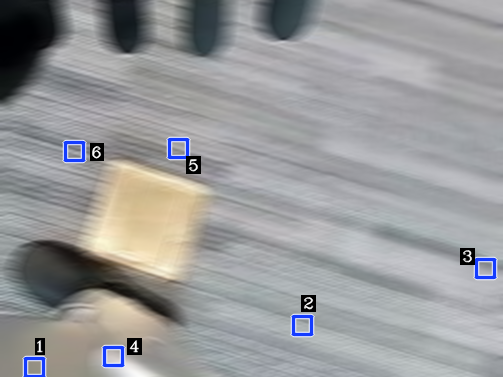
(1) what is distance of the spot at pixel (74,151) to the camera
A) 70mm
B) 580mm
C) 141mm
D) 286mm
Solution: B)
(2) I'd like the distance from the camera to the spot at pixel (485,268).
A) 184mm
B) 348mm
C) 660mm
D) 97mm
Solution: C)
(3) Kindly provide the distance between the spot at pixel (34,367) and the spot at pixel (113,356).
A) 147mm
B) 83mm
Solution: A)
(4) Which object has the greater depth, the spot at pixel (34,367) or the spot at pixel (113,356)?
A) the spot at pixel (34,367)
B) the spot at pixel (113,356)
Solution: B)
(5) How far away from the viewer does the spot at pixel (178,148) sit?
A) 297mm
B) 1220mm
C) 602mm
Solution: C)
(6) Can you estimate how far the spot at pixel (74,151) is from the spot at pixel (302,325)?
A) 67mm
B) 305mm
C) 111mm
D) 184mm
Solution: B)
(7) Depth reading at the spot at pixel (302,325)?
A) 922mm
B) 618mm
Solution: B)
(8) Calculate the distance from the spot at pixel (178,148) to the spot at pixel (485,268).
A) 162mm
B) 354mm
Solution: B)
